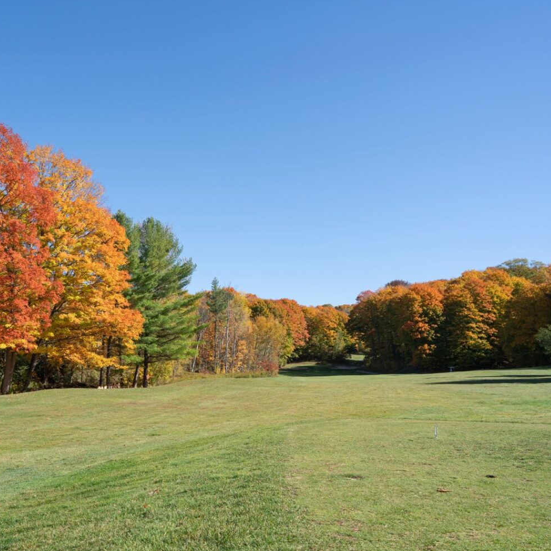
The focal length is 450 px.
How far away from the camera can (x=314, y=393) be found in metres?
31.4

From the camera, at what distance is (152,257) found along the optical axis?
38.9 m

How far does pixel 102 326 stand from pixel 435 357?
175ft

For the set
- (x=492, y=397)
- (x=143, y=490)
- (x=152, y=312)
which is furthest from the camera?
(x=152, y=312)

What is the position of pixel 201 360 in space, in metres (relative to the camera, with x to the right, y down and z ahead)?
(-12.09, 13.94, 73.37)

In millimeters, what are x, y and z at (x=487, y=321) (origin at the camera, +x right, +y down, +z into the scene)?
(31209, 6855, 65634)

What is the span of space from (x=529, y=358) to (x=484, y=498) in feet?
202

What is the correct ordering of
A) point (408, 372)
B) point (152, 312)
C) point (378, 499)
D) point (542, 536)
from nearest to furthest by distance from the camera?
point (542, 536), point (378, 499), point (152, 312), point (408, 372)

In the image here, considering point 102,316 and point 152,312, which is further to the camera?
point 152,312

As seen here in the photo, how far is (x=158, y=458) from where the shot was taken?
1154 cm

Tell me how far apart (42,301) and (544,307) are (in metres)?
55.7

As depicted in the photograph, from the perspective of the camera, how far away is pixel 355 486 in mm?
6585

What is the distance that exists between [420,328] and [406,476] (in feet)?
208

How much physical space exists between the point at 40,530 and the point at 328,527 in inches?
182

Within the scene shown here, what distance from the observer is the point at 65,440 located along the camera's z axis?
53.2ft

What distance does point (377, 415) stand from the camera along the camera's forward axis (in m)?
18.7

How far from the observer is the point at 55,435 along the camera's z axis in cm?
1713

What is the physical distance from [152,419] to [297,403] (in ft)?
28.2

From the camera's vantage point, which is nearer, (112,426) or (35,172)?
(112,426)

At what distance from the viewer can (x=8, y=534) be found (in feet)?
22.7

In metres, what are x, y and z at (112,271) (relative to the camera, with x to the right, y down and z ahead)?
(-9.92, -0.23, 27.36)

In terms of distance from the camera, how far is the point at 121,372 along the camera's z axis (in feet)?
146

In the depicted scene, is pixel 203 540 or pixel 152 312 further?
pixel 152 312
